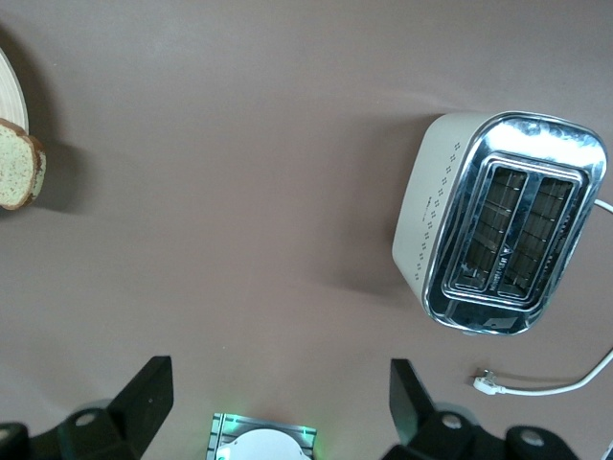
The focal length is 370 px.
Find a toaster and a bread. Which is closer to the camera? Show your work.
Toaster: at (503, 187), depth ≈ 41.2 cm
Bread: at (22, 153), depth ≈ 47.7 cm
Depths: 41.2 < 47.7
Answer: toaster
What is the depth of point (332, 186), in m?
0.56
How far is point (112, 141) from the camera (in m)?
0.53
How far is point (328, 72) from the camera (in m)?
0.51
